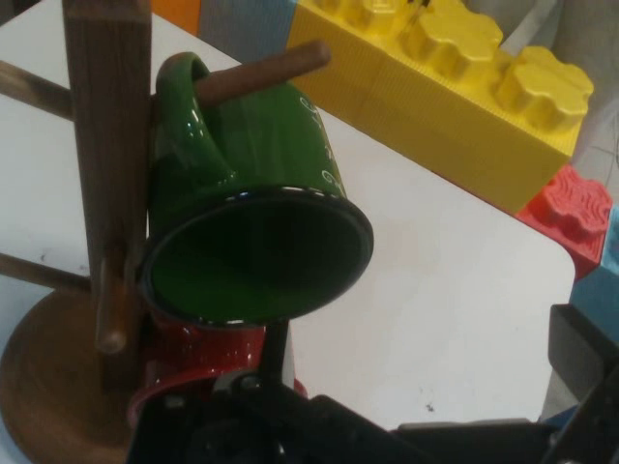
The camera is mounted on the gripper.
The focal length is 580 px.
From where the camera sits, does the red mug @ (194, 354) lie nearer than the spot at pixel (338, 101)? Yep
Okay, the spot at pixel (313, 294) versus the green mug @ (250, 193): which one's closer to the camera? The green mug @ (250, 193)
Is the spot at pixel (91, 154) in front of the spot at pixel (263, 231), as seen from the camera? Yep
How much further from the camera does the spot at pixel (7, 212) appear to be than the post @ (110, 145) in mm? Roughly 253mm
